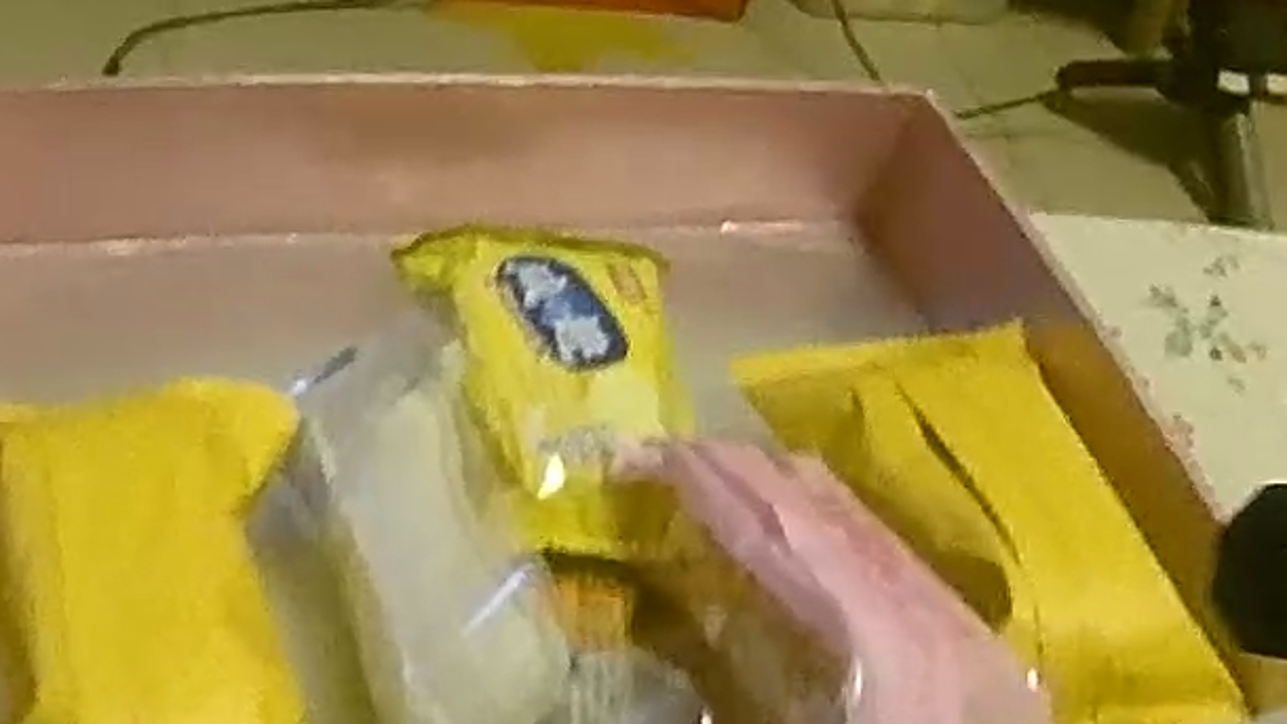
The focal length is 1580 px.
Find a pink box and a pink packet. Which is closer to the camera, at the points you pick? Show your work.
Pink box: pixel (72, 241), depth ≈ 35.5 cm
Pink packet: pixel (847, 642), depth ≈ 23.6 cm
Compare the depths: 23.6 < 35.5
Answer: pink packet
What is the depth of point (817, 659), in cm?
23.9
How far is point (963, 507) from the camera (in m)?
0.286
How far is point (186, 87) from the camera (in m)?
0.339
